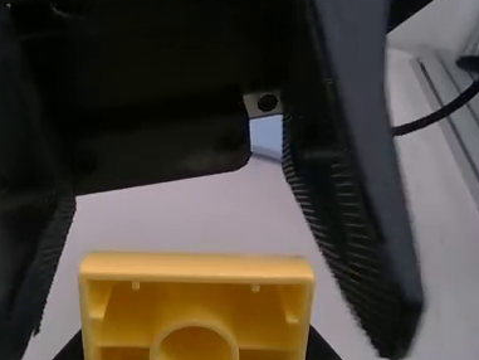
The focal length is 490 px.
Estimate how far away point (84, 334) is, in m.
0.073
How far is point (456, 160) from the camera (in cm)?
61.2
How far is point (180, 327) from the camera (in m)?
0.074
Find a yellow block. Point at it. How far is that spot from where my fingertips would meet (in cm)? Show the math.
Where the fingertips would meet: pixel (193, 345), depth: about 9.5 cm
Yellow block: pixel (198, 293), depth: about 7.6 cm
Forward = object depth - fingertip depth = 7.6 - 9.5 = -1.9 cm
Right of the fingertips: about 0.1 cm
Down from the fingertips: about -1.5 cm
Total distance = sqrt(forward^2 + right^2 + down^2) = sqrt((-1.9)^2 + 0.1^2 + (-1.5)^2) = 2.4 cm
